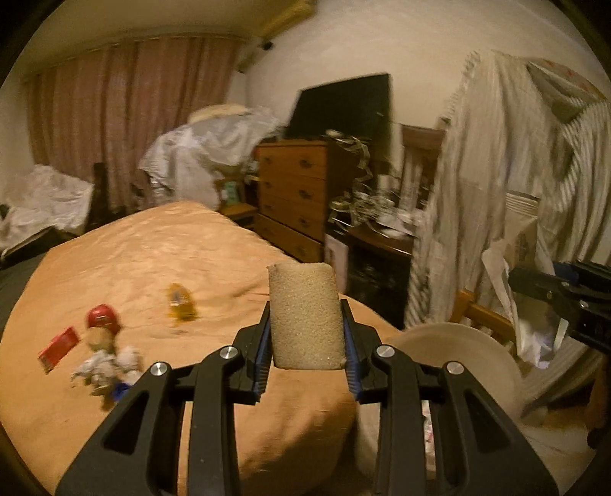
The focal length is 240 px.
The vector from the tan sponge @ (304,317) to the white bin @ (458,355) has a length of 40.0 centimeters.
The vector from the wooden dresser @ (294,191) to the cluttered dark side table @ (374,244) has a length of 72.8 centimeters.
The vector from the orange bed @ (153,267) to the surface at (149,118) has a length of 222.9 centimeters.
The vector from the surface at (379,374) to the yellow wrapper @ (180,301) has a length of 42.7 centimeters.
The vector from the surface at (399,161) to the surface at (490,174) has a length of 77.3 centimeters.
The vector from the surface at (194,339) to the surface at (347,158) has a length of 115.6 centimeters.
